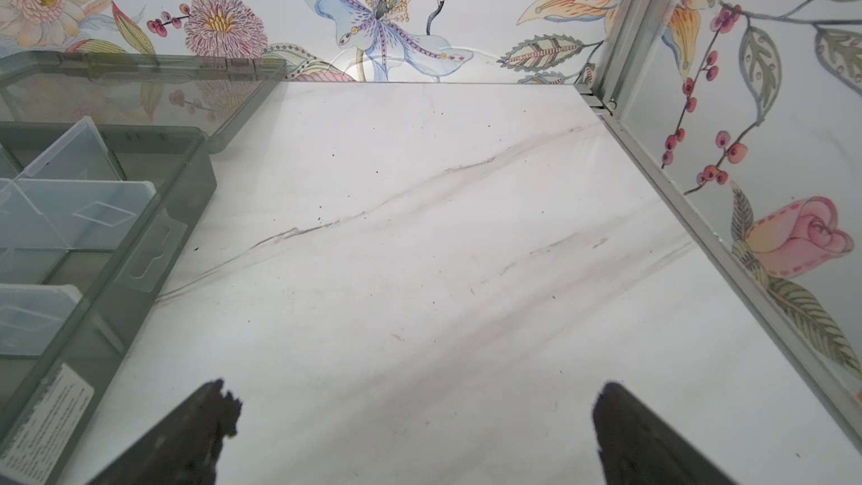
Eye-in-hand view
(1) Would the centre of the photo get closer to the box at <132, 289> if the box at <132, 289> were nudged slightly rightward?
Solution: Yes
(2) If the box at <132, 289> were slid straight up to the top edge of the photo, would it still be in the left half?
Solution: Yes
